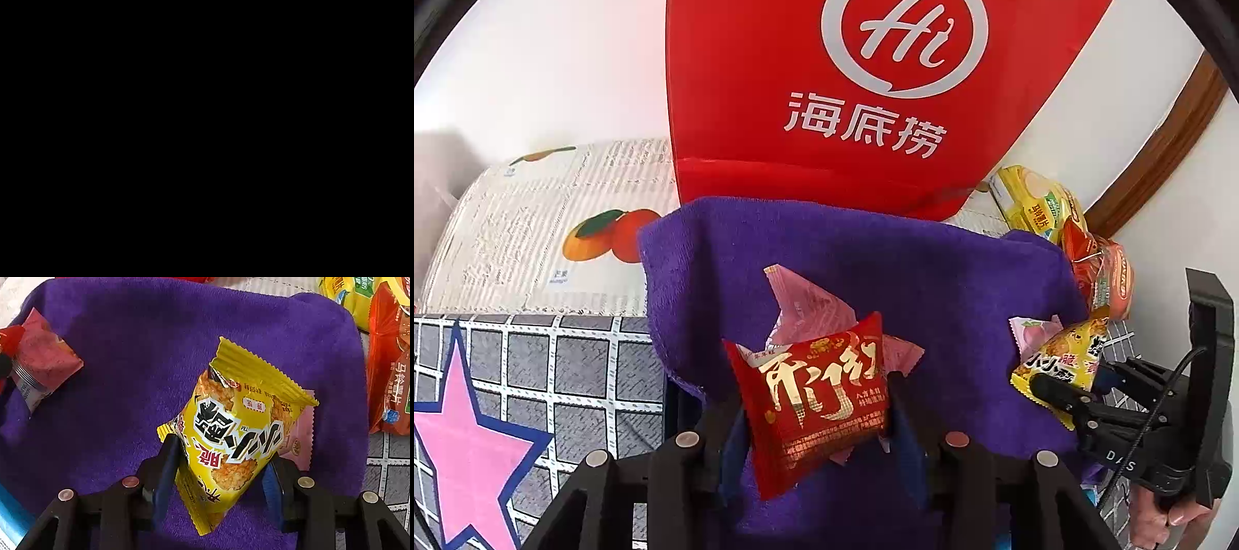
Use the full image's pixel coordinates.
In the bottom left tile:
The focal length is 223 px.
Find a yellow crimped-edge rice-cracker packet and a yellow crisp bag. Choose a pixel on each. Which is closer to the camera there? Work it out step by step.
Yellow crimped-edge rice-cracker packet: pixel (235, 437), depth ≈ 7.4 cm
Yellow crisp bag: pixel (358, 279), depth ≈ 15.0 cm
Comparison: 7.4 < 15.0
Answer: yellow crimped-edge rice-cracker packet
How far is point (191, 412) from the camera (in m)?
0.082
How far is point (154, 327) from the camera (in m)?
0.179
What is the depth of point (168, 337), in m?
0.176
